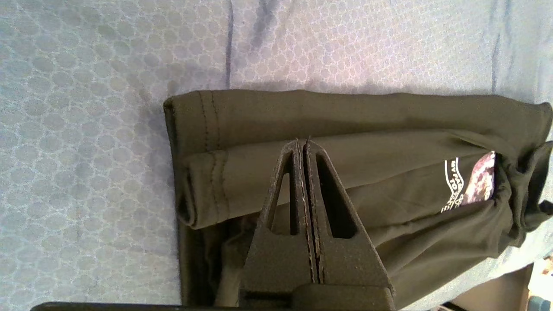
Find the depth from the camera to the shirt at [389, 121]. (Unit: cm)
The depth is 24.2 cm.
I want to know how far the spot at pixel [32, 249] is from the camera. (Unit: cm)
I'd estimate 12.2 cm.
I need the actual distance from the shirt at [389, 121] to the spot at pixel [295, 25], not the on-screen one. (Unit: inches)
That's roughly 4.6 in.
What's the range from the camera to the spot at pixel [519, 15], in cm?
38.3 cm from the camera.
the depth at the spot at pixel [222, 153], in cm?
Looks like 15.3 cm.
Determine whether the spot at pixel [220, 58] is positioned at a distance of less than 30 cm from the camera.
Yep
